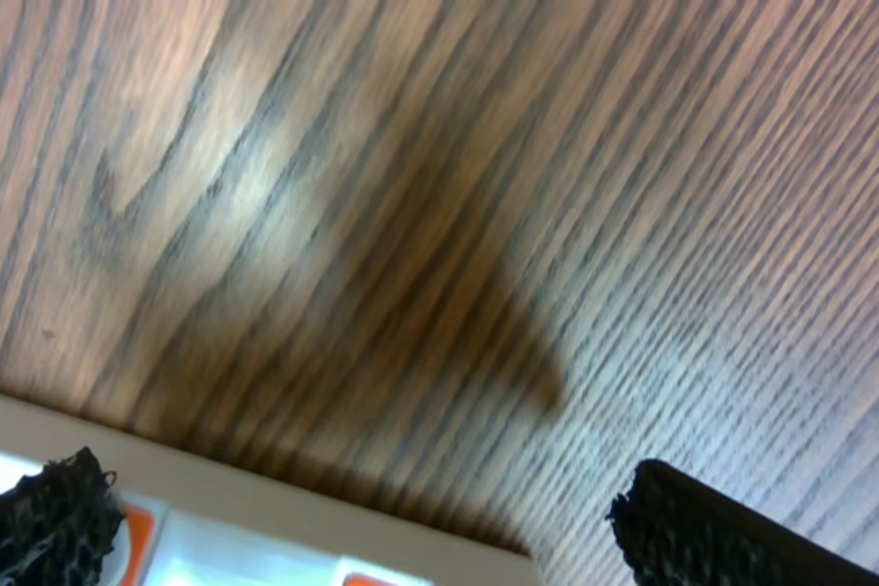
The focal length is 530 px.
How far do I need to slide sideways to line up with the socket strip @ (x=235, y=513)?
left 27 millimetres

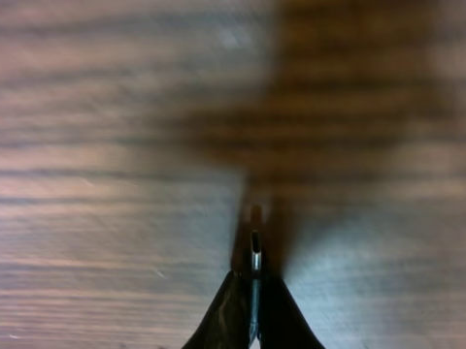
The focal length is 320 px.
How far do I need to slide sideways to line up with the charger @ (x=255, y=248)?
left 2 millimetres

